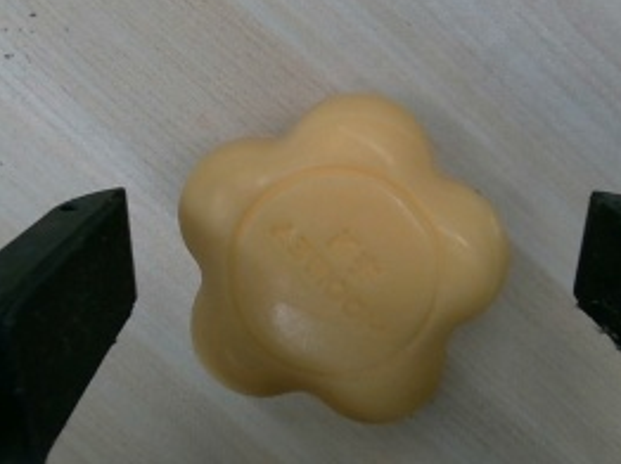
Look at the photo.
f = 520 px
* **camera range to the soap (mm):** 94
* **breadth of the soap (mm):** 58
